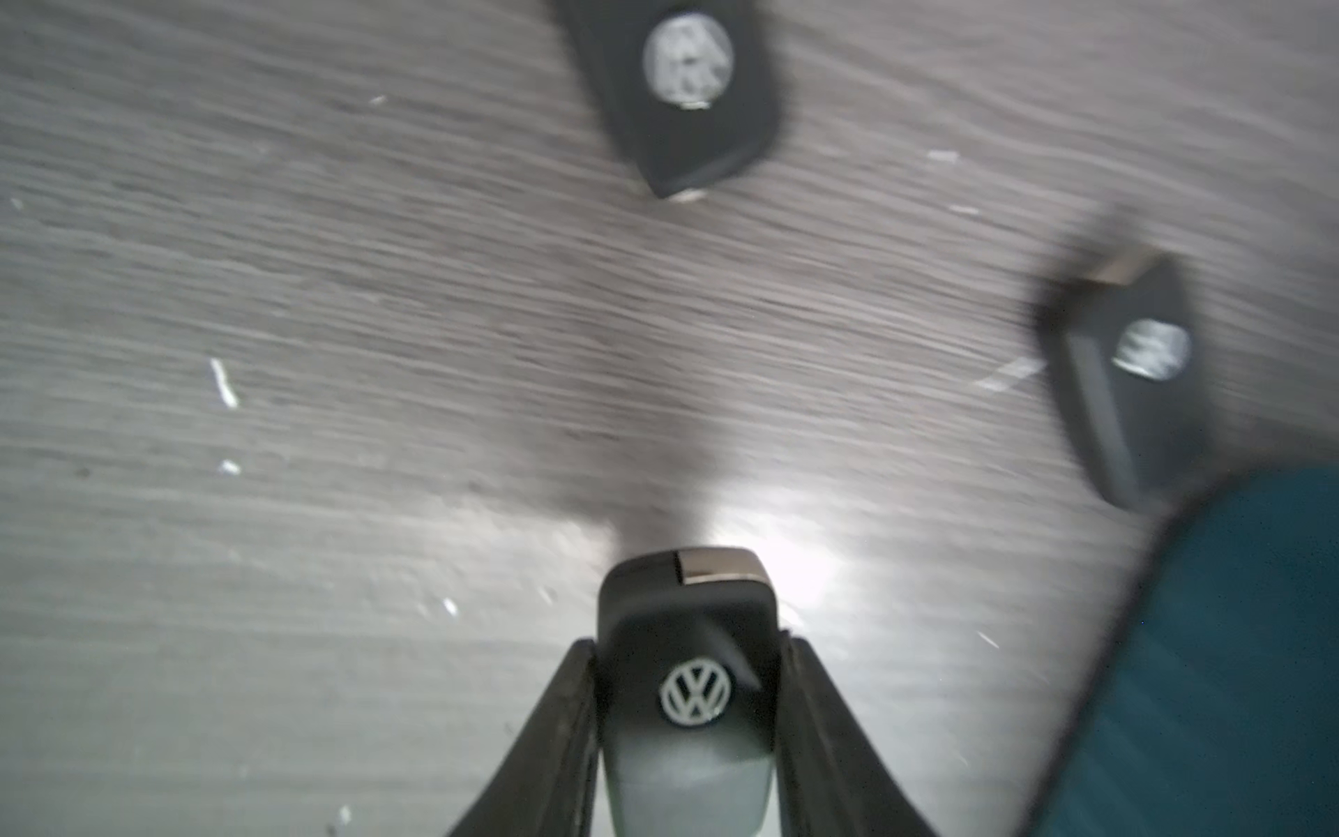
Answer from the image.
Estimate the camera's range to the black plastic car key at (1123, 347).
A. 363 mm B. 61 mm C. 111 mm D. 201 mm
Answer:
C
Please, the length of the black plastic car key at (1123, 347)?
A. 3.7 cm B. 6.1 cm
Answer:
B
